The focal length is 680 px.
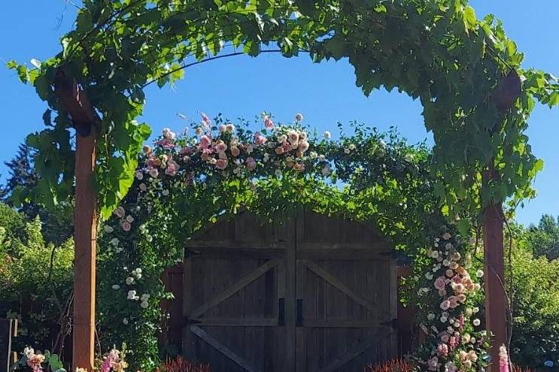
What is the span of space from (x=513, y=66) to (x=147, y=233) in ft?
11.4

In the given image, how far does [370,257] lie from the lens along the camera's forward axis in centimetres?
693

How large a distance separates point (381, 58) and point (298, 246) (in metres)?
3.61

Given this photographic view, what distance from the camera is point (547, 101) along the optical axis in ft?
11.7

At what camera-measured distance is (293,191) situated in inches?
244

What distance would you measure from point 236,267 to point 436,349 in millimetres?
2317

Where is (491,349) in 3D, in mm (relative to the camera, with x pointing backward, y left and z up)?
(-3508, -1097, -844)

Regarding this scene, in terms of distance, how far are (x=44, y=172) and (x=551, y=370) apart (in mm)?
5067

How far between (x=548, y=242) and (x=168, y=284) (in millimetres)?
18193

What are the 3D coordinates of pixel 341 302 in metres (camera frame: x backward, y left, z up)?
(-6.96, -0.63, -1.20)

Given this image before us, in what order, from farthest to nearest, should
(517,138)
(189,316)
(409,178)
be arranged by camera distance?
(189,316) → (409,178) → (517,138)

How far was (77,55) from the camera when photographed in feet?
11.6

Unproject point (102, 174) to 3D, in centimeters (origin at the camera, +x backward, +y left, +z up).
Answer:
(-366, 95, 6)

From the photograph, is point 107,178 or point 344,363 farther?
point 344,363

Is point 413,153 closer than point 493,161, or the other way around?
point 493,161

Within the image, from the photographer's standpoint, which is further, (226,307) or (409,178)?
(226,307)

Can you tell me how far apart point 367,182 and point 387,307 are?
68.2 inches

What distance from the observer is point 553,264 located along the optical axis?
748 centimetres

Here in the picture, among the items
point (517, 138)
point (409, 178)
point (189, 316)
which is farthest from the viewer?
point (189, 316)

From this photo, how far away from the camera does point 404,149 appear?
582 cm

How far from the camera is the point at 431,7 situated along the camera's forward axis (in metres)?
3.32

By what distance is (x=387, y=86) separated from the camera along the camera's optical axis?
3.70 metres

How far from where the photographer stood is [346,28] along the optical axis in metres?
3.58
